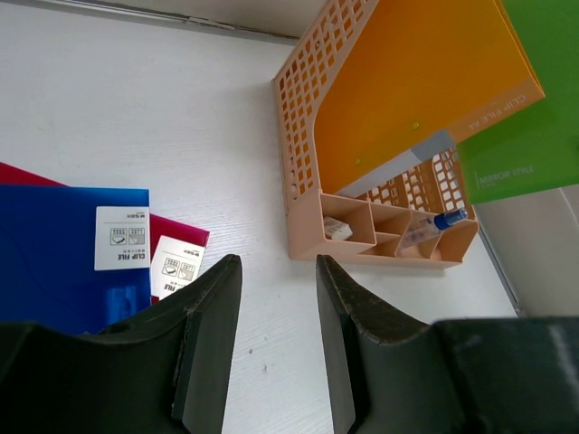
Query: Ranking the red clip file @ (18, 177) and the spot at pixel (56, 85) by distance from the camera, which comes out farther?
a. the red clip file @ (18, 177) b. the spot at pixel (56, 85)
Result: b. the spot at pixel (56, 85)
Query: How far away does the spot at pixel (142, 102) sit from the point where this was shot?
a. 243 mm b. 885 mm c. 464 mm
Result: c. 464 mm
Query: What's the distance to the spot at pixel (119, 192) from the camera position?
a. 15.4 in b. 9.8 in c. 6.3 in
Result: a. 15.4 in
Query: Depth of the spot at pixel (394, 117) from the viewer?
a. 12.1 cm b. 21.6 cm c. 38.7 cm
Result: c. 38.7 cm
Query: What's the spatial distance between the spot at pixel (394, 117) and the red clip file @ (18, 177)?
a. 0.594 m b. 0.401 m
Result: b. 0.401 m
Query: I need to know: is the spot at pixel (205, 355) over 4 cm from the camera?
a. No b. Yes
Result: b. Yes
